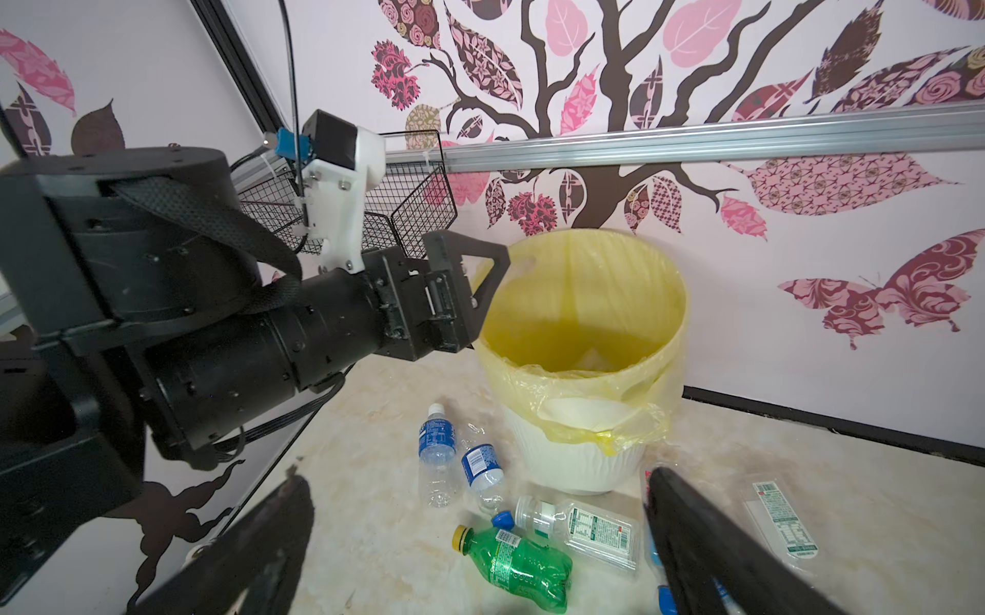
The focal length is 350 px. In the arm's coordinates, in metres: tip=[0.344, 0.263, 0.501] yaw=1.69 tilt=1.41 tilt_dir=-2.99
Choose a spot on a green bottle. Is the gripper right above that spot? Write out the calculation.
Green bottle: pixel (525, 567)
Where the gripper would land: below the image
Offset right in the image ≈ -0.031 m
Offset up in the image ≈ 0.111 m
Image right, in the arm's axes = (cos(yaw), sin(yaw)) = (cos(1.69), sin(1.69)) = (-0.119, 0.993)
Image up, in the arm's axes = (-sin(yaw), cos(yaw)) = (-0.993, -0.119)
Move = offset right * image right + offset up * image up = -0.031 * (-0.119, 0.993) + 0.111 * (-0.993, -0.119) = (-0.107, -0.044) m
Target = tip + move = (0.344, 0.263) + (-0.107, -0.044) = (0.237, 0.219) m
Distance to move = sqrt((-0.107)^2 + (-0.044)^2) = 0.116 m
Lined up (within 0.02 m)? 0.116 >= 0.02, so no
